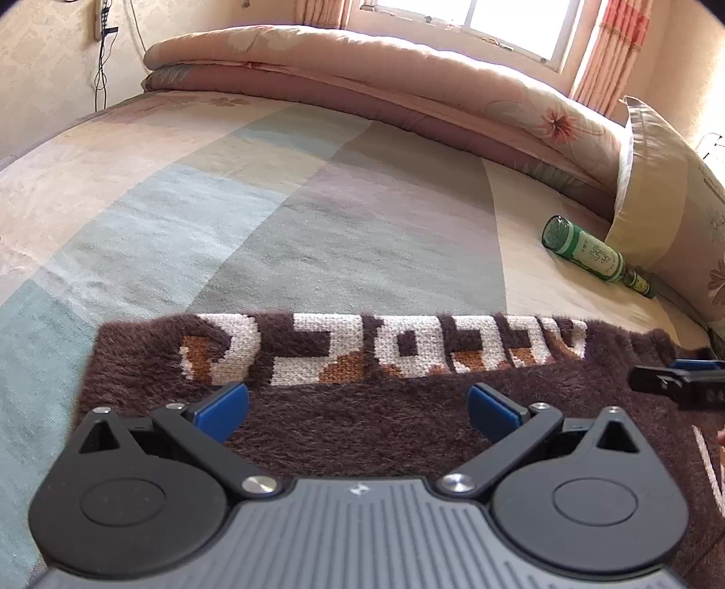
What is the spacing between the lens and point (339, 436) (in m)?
0.163

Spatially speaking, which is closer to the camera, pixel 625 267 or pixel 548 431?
pixel 548 431

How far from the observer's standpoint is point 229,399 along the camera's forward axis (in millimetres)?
119

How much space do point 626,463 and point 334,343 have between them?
17.0cm

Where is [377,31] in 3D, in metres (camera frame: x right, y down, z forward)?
(0.119, -1.756, 1.625)

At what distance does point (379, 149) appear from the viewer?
1.620ft

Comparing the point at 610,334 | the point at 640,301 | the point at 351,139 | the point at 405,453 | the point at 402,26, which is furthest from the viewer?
the point at 402,26

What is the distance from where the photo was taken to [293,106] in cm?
60.9

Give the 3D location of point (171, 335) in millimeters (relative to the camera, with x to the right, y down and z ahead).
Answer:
(-110, 17, 176)

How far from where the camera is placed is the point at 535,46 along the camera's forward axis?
1.493 metres

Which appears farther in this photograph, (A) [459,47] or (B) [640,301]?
(A) [459,47]

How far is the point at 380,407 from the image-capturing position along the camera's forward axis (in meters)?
0.181

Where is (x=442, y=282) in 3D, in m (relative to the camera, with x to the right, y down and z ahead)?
(0.073, -0.021, 0.289)

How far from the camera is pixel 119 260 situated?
0.225m

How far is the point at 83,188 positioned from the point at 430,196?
0.439 metres

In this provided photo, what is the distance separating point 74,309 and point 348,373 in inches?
8.12

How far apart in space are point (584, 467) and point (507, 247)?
0.349 metres

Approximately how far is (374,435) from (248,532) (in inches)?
5.08

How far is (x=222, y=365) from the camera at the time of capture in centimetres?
17.6

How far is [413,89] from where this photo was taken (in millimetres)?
552

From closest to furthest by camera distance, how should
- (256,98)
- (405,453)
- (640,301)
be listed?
1. (405,453)
2. (640,301)
3. (256,98)

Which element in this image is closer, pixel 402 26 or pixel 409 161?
pixel 409 161

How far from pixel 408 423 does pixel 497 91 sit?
0.603 meters
